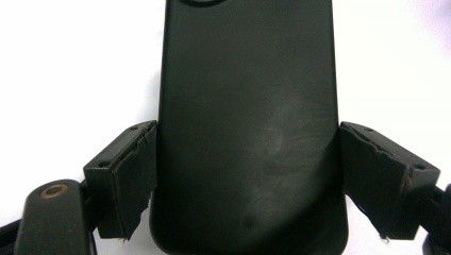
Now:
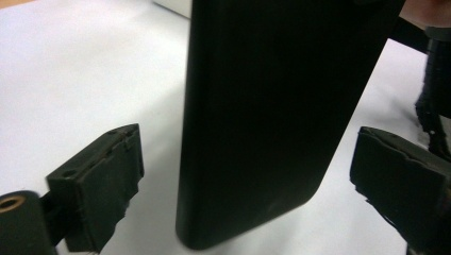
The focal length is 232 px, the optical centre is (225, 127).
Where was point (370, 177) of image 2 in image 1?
on the gripper
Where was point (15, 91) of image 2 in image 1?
out of view
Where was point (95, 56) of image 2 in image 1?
out of view
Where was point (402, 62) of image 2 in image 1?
out of view
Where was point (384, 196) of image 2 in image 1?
on the gripper
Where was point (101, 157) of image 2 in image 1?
on the gripper
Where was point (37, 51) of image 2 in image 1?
out of view
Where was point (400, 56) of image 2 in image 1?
out of view
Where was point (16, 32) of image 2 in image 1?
out of view
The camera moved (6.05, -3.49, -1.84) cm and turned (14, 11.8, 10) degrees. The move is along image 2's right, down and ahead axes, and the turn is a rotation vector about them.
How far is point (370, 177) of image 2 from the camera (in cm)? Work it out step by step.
Match in image 1: it moves with the camera, so can't triangulate
Depth by eye ≈ 8.3 cm
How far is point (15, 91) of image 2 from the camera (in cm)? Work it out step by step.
Match in image 1: out of view, so can't triangulate
Depth by eye ≈ 21.2 cm
